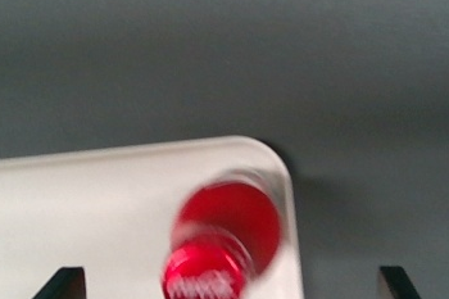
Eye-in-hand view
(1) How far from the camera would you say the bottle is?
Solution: 0.17 m
